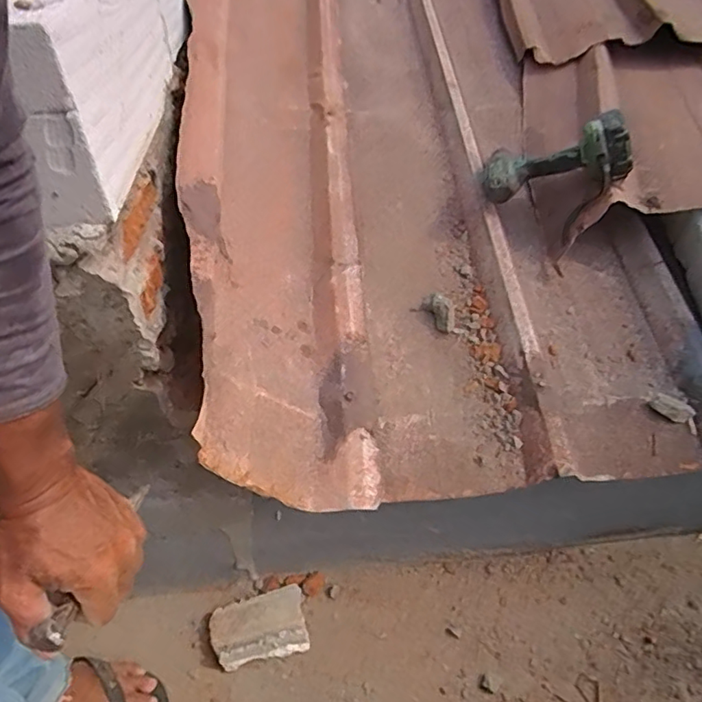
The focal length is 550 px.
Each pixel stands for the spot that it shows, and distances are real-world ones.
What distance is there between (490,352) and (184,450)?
44.0 centimetres

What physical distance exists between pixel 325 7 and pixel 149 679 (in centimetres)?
143.8

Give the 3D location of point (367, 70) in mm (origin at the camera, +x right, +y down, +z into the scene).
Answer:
(35, -613, 1199)

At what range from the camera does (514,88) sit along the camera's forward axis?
1194mm

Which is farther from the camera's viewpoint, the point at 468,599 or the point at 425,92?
the point at 425,92

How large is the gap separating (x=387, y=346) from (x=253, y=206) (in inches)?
13.47

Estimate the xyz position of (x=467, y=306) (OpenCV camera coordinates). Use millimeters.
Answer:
(179, -69, 848)

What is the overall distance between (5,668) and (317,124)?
3.228 ft

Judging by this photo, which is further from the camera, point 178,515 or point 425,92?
point 425,92

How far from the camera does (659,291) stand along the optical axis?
83.9 centimetres

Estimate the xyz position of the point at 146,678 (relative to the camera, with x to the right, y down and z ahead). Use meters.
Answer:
(-0.270, 0.432, 0.724)

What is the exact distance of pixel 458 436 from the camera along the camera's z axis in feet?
2.408

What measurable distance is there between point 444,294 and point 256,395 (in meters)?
0.369

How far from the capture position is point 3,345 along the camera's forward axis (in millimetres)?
334

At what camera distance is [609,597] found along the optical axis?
0.834m

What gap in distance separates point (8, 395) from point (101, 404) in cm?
28.0

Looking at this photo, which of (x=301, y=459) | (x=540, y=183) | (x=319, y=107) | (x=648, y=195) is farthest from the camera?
(x=319, y=107)

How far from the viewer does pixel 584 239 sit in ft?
3.062

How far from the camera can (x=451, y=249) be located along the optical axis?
91.5 centimetres

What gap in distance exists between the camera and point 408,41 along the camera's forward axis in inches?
51.62

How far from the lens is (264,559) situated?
0.814m

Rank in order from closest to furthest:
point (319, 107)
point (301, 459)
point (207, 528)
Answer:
1. point (301, 459)
2. point (207, 528)
3. point (319, 107)
